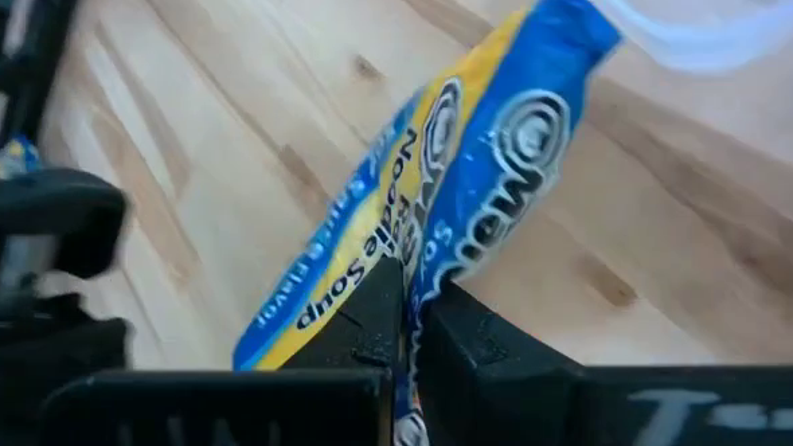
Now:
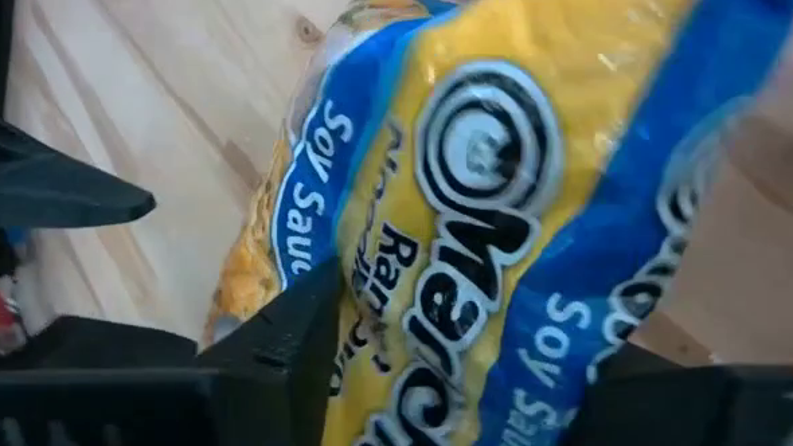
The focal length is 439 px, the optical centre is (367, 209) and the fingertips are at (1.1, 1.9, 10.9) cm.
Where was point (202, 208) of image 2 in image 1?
[254, 201]
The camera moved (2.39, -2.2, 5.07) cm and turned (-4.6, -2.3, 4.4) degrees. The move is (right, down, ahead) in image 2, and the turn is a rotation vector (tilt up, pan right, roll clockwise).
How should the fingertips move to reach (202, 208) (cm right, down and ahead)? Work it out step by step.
Same point in image 1: (254, 201)
Lens distortion: small
Without the rotation = (254, 201) rotated by (4.6, 2.3, -4.4) degrees = (271, 174)
Disparity in x = 271 - 202 = 69 px
Pixels from centre = 271 - 367 = -96 px
Depth = (focal length * move right - pixels from centre * move ahead) / disparity = (439 * 2.39 - (-96) * 5.07) / 69 = (1049.21 - (-486.72)) / 69 = 1535.93 / 69 = 22.3 cm
Right of the camera = (x - centre x) * depth / focal length = (202 - 367) * 22.3 / 439 = -8.4 cm
Down from the camera = (y - centre y) * depth / focal length = (208 - 209) * 22.3 / 439 = -0.1 cm
From the fingertips = (right, down, depth) - fingertips = (-8.4, -0.1, 22.3) - (1.1, 1.9, 10.9) = (-9.5, -2.0, 11.4) cm
Would closing now pinch that exact spot? no
